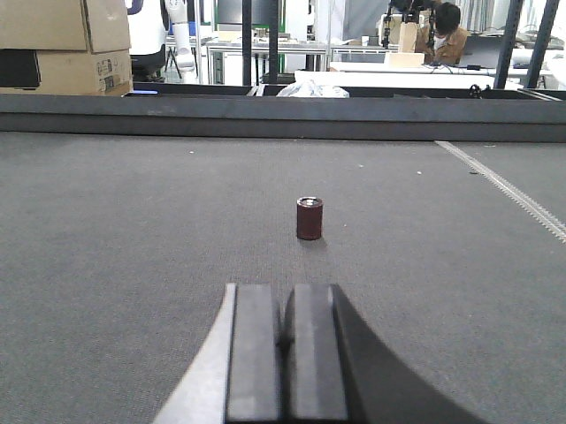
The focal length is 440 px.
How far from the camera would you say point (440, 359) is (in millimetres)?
325

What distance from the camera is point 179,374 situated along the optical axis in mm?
313

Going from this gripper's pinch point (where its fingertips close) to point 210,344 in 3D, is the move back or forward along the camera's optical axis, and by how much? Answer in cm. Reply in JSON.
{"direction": "back", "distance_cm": 3.1}

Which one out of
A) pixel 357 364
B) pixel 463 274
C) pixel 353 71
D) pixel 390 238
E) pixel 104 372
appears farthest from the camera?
pixel 353 71

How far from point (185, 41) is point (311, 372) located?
2.359 m

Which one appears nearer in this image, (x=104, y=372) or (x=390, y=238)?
(x=104, y=372)

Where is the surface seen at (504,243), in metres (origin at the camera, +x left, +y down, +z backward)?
(-0.251, 0.052, -0.496)

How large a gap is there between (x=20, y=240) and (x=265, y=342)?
19.25 inches

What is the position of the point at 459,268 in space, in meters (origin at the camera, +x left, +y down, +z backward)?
(-0.180, 0.072, -0.445)

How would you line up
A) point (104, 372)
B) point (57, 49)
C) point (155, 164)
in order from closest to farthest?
point (104, 372), point (155, 164), point (57, 49)

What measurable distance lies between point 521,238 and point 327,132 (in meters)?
0.474

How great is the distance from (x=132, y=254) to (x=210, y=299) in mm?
124

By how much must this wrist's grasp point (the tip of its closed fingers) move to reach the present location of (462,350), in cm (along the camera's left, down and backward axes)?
(-13.7, 8.7, -21.4)

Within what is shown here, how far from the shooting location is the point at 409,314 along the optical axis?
14.73 inches

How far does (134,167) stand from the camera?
72.2 centimetres

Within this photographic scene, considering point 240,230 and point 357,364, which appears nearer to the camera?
point 357,364

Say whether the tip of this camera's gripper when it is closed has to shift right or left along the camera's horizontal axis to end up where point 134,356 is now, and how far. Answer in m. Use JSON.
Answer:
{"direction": "left", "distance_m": 0.109}

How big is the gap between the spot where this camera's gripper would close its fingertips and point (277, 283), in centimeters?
29.7

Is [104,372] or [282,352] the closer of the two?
[282,352]

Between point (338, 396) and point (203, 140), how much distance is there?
84.2 cm

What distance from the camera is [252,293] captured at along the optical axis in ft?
0.347

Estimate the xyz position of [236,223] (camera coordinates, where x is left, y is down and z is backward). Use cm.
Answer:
(5.7, 3.3, -53.3)

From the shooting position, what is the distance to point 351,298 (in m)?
0.393

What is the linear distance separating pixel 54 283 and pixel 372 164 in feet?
1.718

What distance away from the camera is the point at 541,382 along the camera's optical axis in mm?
305

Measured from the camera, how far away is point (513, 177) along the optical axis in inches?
27.88

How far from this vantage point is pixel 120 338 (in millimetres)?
341
